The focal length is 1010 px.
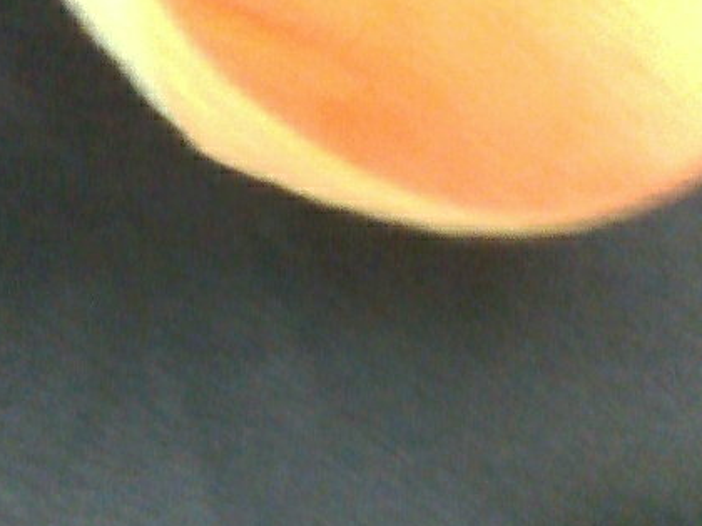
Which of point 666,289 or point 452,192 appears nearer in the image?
point 452,192

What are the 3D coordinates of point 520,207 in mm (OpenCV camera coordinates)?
(18, -6, 111)

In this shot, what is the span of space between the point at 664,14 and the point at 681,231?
0.09m

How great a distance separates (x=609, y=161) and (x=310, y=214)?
0.261 ft

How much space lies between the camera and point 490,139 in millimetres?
102

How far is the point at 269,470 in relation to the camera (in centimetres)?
18.0

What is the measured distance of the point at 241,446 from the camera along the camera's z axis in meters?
0.18

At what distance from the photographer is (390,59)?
0.10 metres

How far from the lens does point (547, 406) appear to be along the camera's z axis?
0.18 metres

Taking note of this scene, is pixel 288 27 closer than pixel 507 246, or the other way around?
pixel 288 27

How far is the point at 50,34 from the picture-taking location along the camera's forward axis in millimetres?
177

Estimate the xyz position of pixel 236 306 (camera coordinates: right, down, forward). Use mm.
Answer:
(-20, 8, 179)

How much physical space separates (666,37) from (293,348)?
0.10 m

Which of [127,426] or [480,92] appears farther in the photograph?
[127,426]

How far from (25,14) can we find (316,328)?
0.07 metres

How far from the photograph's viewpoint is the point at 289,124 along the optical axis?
10.6cm

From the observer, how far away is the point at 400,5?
0.09m

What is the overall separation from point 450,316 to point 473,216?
0.07 metres

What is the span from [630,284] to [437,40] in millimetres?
98

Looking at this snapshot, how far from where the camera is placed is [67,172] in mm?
178

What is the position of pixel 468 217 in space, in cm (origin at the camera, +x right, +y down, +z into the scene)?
(1.3, -0.5, 11.4)
